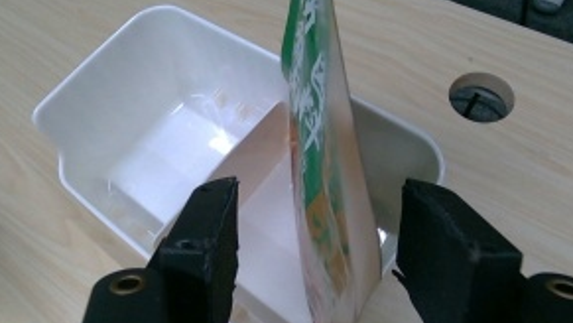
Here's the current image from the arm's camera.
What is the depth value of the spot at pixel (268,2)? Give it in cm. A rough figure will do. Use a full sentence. Relative to the camera, the spot at pixel (268,2) sits at a depth of 42 centimetres.
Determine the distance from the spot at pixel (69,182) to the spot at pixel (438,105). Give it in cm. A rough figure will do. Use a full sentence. As the crow flies, the spot at pixel (69,182) to the spot at pixel (438,105) is 28 centimetres.
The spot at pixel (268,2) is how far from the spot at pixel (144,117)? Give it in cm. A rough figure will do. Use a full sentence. The spot at pixel (144,117) and the spot at pixel (268,2) sit about 17 centimetres from each other.
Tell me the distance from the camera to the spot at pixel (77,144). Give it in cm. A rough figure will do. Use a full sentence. From the lens, the spot at pixel (77,144) is about 31 centimetres away.
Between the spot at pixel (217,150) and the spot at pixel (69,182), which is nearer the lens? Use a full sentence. Looking at the spot at pixel (69,182) and the spot at pixel (217,150), the camera sits closer to the spot at pixel (69,182).
